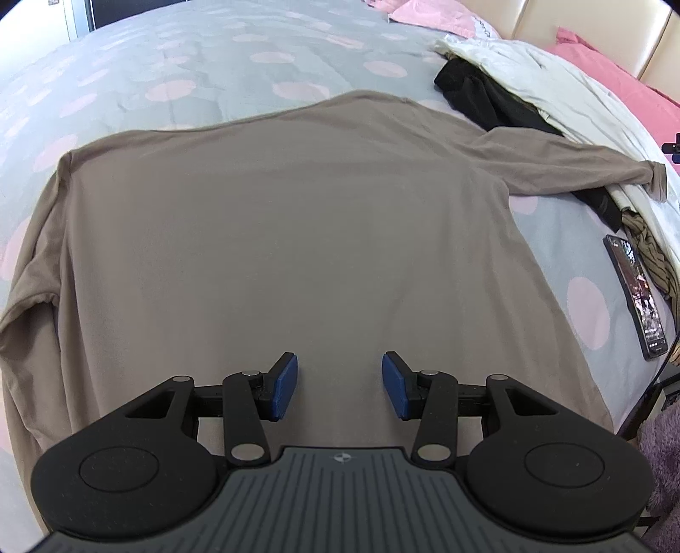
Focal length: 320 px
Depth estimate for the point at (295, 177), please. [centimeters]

About 25.1 cm from the camera.

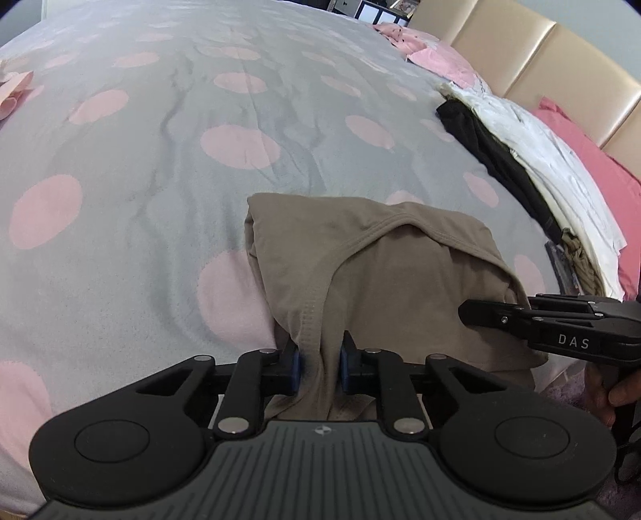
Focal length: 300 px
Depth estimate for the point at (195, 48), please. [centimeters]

About 37.2 cm from the camera.

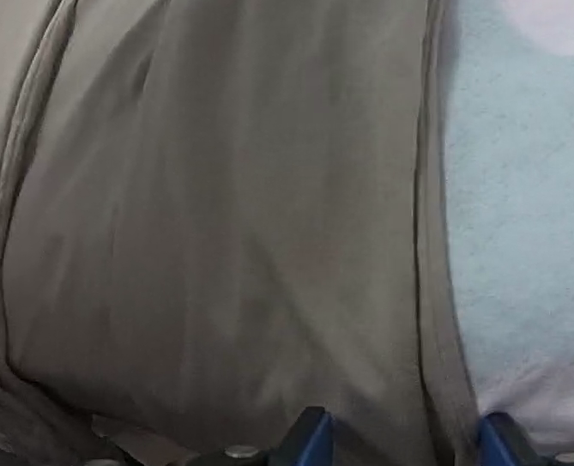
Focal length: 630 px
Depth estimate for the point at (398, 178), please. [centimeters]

About 17.3 cm from the camera.

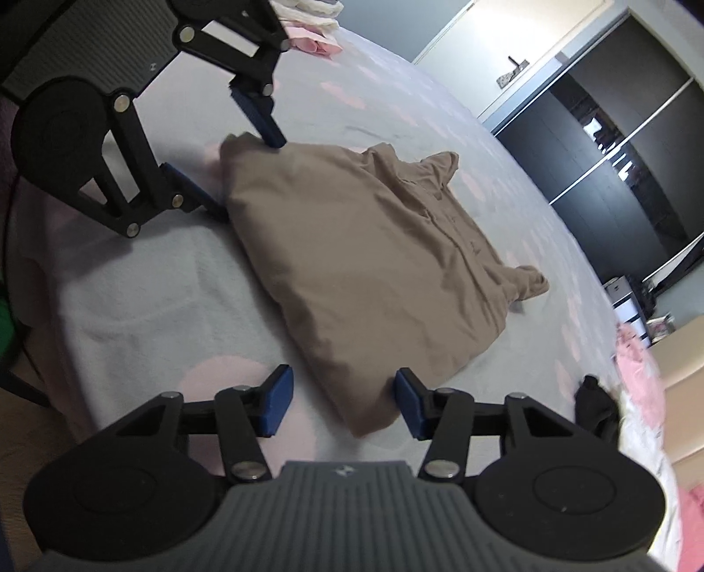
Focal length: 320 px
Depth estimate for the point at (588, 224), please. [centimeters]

About 193.7 cm from the camera.

